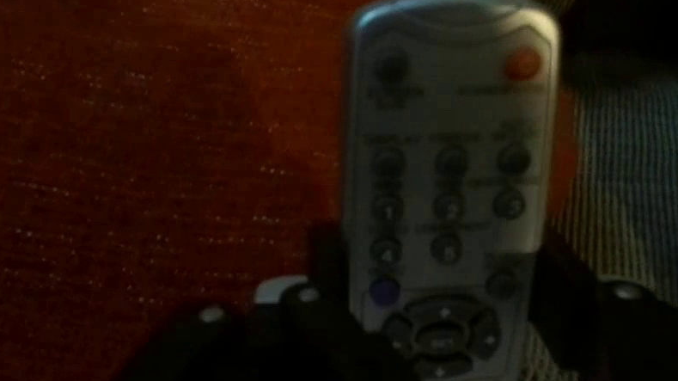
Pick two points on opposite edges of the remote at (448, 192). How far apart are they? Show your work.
Actual size ≈ 4.7 cm
Edge pixels: (342, 188), (546, 196)
Apparent size = sqrt((546 - 342)^2 + (196 - 188)^2) = 204 px
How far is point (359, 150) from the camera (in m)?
0.137
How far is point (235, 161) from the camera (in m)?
0.291
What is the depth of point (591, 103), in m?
0.541
